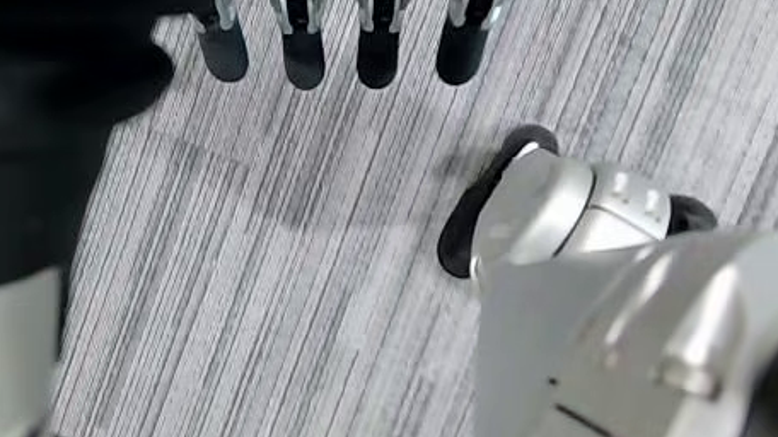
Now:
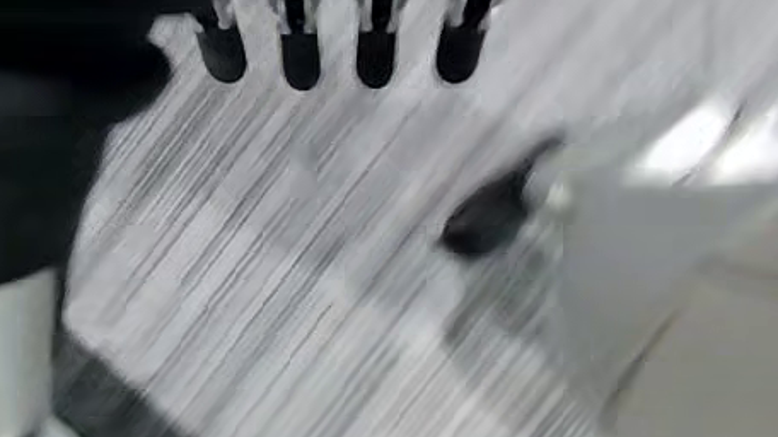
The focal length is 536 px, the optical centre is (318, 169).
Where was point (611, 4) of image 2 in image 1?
out of view
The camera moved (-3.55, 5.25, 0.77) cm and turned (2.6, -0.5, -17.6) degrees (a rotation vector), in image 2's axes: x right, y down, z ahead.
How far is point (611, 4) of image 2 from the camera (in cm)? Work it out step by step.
Match in image 1: out of view, so can't triangulate
Depth ≈ 57.9 cm
